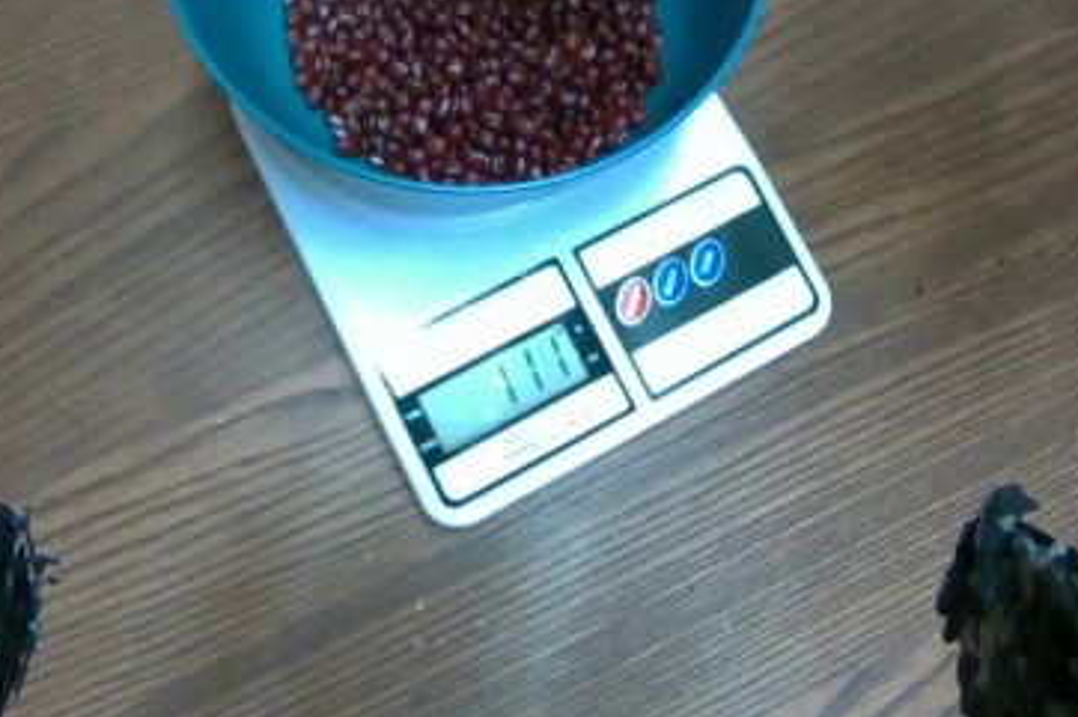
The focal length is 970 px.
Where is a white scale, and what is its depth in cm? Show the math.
Pixel: (552, 310)
Opposite edges: (337, 326), (736, 126)
Apparent size = sqrt((736 - 337)^2 + (326 - 126)^2) = 446 px
Real size ≈ 15.2 cm
Depth = focal length * real size / apparent size = 970 * 15.2 / 446 = 33.1 cm
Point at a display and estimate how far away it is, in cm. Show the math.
Pixel: (534, 370)
Opposite edges: (433, 423), (575, 349)
Apparent size = sqrt((575 - 433)^2 + (423 - 349)^2) = 160 px
Real size ≈ 5.2 cm
Depth = focal length * real size / apparent size = 970 * 5.2 / 160 = 31.5 cm
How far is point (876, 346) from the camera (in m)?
0.34
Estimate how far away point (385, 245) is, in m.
0.32
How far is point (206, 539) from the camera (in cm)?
31.1
